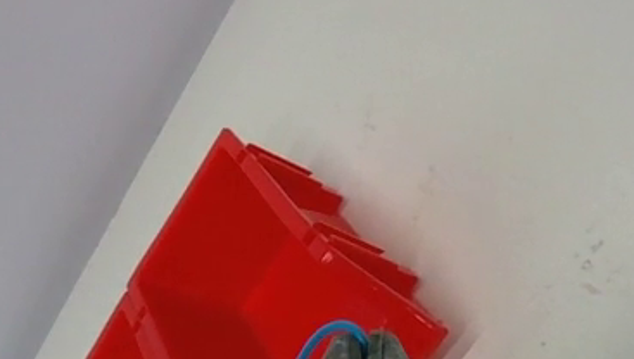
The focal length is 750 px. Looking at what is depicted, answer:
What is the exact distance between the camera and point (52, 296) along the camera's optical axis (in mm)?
741

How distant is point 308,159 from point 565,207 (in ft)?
0.691

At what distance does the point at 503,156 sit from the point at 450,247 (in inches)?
2.16

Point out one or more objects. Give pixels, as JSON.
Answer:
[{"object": "blue wire", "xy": [303, 356]}]

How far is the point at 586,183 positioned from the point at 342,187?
0.173 meters

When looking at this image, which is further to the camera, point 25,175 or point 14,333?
point 14,333

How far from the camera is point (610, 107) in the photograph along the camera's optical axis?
1.127 feet

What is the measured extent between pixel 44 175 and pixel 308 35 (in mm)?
284

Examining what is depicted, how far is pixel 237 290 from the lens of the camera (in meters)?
0.490

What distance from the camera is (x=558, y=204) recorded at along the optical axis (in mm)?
345

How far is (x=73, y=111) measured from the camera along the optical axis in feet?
2.220

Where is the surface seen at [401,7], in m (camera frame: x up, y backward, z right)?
(0.110, -0.496, 0.056)

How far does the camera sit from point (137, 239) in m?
0.666

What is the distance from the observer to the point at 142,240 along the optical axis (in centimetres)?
65.5

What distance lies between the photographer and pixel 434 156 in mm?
421

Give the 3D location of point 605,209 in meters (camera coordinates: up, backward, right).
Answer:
(-0.013, -0.325, 0.129)

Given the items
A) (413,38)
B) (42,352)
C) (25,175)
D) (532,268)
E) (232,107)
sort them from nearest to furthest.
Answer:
1. (532,268)
2. (413,38)
3. (232,107)
4. (25,175)
5. (42,352)

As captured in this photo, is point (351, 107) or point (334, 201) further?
point (351, 107)
